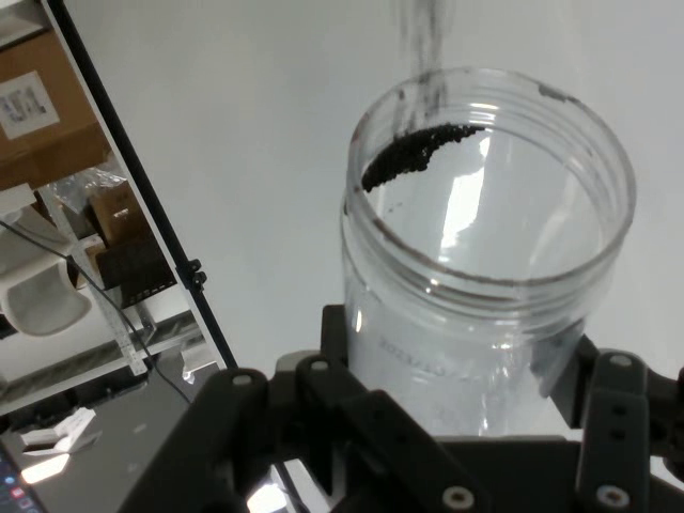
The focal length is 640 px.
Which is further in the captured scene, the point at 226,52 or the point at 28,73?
the point at 28,73

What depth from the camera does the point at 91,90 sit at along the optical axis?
0.813m

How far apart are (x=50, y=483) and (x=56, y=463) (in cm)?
14.4

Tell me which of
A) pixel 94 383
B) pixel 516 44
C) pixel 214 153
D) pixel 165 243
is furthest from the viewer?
pixel 94 383

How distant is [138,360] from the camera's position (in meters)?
3.178

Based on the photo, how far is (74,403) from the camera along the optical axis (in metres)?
3.350

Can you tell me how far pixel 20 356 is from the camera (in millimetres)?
3312

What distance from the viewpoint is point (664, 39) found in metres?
0.868

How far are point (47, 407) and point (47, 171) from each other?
255.2cm

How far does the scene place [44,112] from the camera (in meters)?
1.154

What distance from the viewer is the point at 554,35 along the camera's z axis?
93.0cm

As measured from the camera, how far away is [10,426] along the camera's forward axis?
3363 mm

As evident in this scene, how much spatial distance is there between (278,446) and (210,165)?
919 millimetres

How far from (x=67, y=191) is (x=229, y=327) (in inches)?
18.54

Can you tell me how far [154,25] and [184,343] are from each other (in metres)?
2.396

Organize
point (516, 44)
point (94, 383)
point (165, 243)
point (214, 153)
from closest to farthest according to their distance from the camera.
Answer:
point (165, 243) → point (516, 44) → point (214, 153) → point (94, 383)

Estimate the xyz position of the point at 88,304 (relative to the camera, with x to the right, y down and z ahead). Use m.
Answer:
(-0.991, 0.190, 2.535)

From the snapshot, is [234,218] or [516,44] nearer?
[516,44]

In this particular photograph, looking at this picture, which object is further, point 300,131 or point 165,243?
point 300,131

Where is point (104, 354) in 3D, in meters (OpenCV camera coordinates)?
(-1.194, 0.496, 3.259)

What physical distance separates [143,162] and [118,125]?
20.6cm

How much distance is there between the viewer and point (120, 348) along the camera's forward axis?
317.4 centimetres

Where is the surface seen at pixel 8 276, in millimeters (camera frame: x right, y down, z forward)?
(-1061, 66, 2068)
